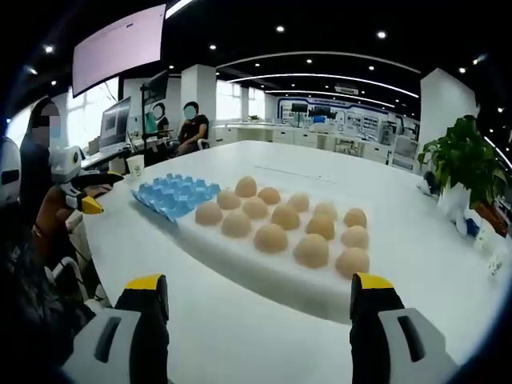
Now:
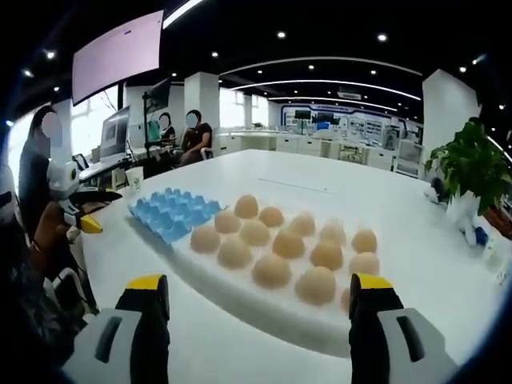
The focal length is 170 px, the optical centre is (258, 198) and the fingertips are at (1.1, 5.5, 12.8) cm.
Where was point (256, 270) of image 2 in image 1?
[256, 239]
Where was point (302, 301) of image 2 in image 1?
[300, 264]
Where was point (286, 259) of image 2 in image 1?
[283, 230]
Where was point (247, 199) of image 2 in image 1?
[247, 181]
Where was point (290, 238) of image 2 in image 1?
[286, 212]
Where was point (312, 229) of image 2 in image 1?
[307, 206]
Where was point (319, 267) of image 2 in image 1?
[314, 234]
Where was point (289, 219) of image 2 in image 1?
[285, 198]
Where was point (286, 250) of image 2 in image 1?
[284, 223]
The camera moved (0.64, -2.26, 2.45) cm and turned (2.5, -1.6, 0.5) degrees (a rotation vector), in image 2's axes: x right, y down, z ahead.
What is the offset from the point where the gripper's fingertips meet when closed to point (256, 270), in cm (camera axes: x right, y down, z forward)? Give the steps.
Match in image 1: (256, 239)
Lens distortion: too large to triangulate
Depth by eye ≈ 17.5 cm
Right of the camera ≈ -0.2 cm
Down from the camera ≈ 8.0 cm
Offset = (right, down, depth) − fingertips = (-0.2, 8.0, 17.5) − (1.1, 5.5, 12.8) = (-1.3, 2.5, 4.7) cm
Would the fingertips close on that exact spot? no
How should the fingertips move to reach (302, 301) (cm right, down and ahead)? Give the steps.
Match in image 1: (300, 264)
Lens distortion: too large to triangulate
Depth by eye ≈ 14.1 cm
Right of the camera ≈ 4.4 cm
Down from the camera ≈ 10.1 cm
Offset = (right, down, depth) − fingertips = (4.4, 10.1, 14.1) − (1.1, 5.5, 12.8) = (3.3, 4.6, 1.3) cm
Would the fingertips close on that exact spot? no
